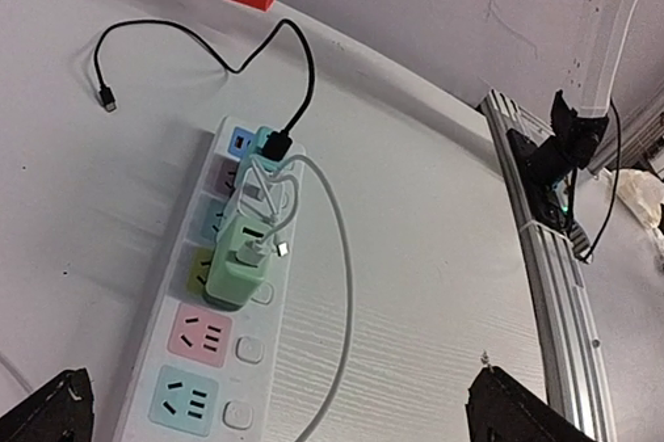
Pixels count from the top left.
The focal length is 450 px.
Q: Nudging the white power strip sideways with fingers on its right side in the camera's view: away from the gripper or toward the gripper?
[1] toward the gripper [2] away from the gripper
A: 2
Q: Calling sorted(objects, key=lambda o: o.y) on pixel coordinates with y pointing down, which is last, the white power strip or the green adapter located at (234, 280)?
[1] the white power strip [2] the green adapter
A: 1
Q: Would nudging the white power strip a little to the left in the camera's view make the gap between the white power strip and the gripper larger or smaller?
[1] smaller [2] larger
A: 2
